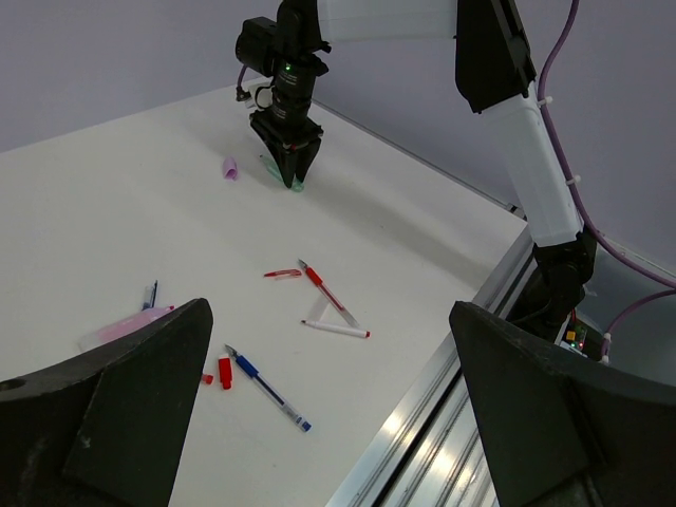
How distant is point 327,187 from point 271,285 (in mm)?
251

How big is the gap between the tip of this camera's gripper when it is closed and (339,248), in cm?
48.5

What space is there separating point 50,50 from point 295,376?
607 millimetres

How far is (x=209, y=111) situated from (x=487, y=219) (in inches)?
23.26

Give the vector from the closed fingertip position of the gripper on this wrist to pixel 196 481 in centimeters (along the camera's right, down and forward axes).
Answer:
(-13.2, 19.0, 23.2)

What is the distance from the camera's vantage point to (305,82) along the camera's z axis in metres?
0.58

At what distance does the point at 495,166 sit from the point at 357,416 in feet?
2.08

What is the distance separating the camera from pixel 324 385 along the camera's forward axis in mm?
473

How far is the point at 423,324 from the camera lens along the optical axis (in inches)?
22.15

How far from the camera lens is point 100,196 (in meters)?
0.61

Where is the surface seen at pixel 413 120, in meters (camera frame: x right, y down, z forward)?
(0.167, -0.308, 0.927)

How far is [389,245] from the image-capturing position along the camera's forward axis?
2.165 ft

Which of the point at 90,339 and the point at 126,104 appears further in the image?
the point at 126,104

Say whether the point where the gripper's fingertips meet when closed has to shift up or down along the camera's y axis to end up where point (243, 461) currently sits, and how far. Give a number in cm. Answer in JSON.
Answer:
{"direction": "down", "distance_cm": 18.0}

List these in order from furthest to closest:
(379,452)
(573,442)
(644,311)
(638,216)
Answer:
(638,216)
(644,311)
(379,452)
(573,442)

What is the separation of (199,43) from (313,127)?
13.97 inches

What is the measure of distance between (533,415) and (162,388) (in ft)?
0.30

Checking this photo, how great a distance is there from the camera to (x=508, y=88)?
0.43 m

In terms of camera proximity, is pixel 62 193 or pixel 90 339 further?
pixel 62 193

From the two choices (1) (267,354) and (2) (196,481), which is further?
(1) (267,354)

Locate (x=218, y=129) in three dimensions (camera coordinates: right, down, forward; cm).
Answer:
(-23.6, -24.9, 79.7)

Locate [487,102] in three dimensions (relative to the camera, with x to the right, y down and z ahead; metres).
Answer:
(0.161, -0.169, 0.447)

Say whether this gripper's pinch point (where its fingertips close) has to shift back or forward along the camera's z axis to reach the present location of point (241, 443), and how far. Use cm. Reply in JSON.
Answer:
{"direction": "forward", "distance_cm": 26.3}

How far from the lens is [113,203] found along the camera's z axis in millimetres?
607

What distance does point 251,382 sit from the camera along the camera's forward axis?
0.46 metres

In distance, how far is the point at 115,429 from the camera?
84 millimetres

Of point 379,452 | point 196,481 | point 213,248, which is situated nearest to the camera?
point 196,481
